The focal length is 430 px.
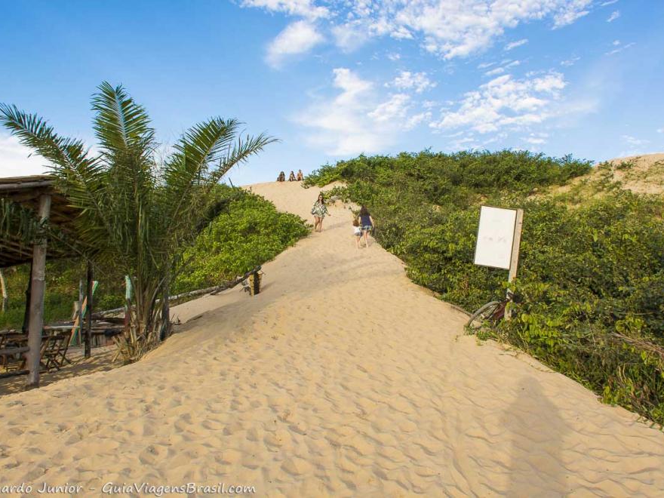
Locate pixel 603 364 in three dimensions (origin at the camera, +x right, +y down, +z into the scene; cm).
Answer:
(356, 151, 567)

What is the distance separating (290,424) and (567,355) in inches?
163

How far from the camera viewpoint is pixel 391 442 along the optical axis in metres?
4.16

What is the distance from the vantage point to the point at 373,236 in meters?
16.8

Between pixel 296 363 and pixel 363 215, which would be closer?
pixel 296 363

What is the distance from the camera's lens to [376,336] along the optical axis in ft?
24.6

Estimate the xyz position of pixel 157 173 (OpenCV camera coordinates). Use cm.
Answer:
(-276, -119, 687)

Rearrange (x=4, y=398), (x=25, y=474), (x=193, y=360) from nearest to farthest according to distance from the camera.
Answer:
(x=25, y=474) < (x=4, y=398) < (x=193, y=360)

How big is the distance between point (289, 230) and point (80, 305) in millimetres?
8102

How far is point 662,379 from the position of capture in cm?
517

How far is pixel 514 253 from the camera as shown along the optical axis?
745 cm

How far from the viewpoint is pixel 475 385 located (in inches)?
222

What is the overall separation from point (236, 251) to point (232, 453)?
1239 cm

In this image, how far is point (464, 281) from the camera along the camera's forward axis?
30.3 ft

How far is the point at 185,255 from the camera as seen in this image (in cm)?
1751

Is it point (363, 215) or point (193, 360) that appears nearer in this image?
point (193, 360)

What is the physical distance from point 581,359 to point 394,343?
2.71 m

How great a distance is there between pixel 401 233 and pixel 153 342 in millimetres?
10082

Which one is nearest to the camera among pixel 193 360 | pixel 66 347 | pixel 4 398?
pixel 4 398

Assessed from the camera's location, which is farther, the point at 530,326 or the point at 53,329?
the point at 53,329

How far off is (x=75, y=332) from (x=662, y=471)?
12238 millimetres

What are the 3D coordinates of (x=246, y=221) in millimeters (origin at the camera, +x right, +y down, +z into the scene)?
(-3410, -1097, 17322)

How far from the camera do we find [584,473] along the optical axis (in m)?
3.90
